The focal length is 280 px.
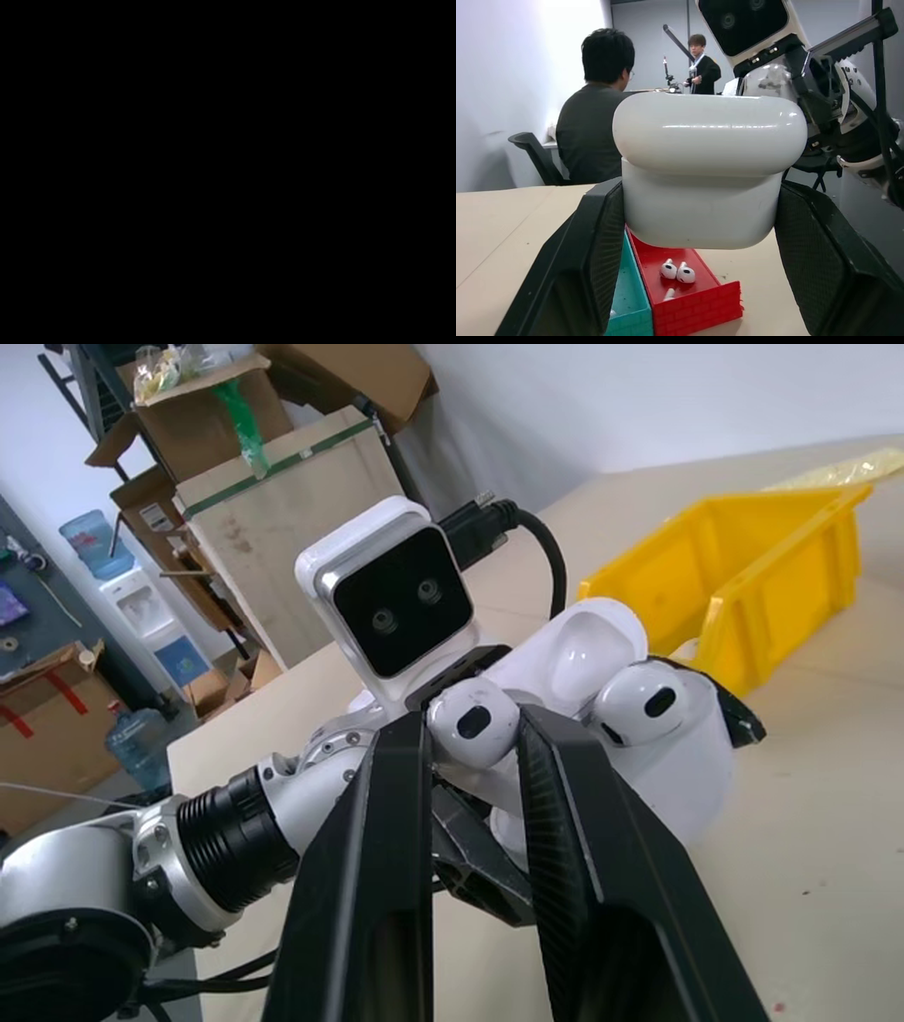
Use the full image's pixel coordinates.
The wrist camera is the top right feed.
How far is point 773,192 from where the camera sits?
0.086 metres

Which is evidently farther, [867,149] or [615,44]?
[615,44]

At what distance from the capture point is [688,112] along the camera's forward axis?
0.251ft

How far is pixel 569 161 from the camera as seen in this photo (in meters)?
0.947

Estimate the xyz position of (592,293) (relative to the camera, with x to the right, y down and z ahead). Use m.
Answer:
(-0.019, 0.028, 0.062)

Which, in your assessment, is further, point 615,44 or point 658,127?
point 615,44

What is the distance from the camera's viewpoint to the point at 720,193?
84mm

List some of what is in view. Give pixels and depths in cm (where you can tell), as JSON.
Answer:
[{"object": "lid", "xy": [708, 129], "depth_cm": 7.5}, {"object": "case", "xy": [705, 178], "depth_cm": 8.3}, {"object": "tray", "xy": [687, 291]}]

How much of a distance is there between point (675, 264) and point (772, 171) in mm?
267

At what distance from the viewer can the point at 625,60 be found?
919mm

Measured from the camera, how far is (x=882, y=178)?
241 mm

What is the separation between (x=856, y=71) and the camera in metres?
0.210

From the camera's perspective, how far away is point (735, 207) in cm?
8.5

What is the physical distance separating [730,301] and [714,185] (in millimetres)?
187

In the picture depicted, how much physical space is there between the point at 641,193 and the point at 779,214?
0.151 ft

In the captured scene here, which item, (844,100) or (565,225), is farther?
(844,100)

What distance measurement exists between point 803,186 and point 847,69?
15.1cm

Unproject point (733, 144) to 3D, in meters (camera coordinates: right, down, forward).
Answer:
(0.015, -0.007, 0.074)
